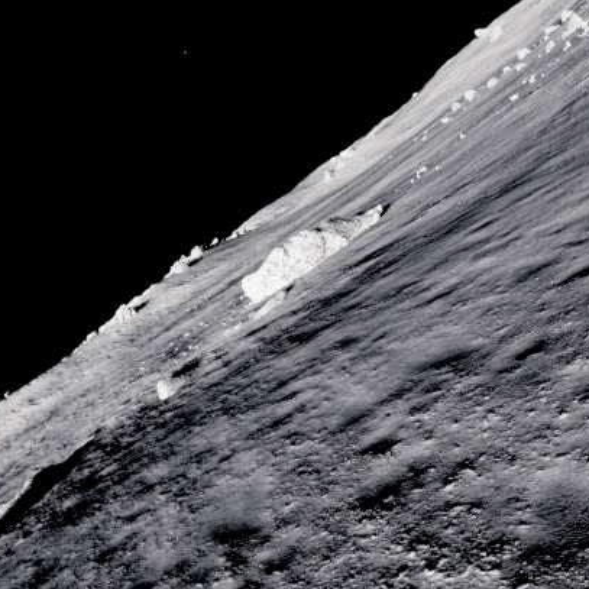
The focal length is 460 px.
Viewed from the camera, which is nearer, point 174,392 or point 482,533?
point 482,533

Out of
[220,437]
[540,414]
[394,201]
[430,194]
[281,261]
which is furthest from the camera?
[394,201]

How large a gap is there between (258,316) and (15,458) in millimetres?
31569

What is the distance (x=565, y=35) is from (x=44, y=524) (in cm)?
6447

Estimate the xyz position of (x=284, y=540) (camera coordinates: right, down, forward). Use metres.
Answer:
(-0.14, 3.04, 5.43)

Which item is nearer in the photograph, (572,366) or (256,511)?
(572,366)

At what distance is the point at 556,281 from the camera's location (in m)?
7.66

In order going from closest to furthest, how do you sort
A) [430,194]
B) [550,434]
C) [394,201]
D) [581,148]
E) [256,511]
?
[550,434]
[256,511]
[581,148]
[430,194]
[394,201]

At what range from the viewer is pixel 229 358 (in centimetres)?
1898

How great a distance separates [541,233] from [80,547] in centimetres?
1159

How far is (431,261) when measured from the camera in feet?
43.4

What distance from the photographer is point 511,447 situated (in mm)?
4742

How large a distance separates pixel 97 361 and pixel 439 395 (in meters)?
73.7

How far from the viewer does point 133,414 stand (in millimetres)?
21714

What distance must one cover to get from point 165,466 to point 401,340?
20.8 feet

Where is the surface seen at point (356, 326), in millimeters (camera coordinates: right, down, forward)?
(1542, 873, 11961)

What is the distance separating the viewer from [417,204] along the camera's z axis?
2492 centimetres

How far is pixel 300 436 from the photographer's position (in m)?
7.96

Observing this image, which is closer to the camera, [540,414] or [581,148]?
[540,414]

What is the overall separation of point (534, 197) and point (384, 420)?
28.4ft

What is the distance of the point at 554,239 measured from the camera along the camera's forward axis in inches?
364

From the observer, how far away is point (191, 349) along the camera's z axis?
1151 inches

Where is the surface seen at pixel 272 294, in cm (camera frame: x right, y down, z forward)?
(-142, 13, 2821)
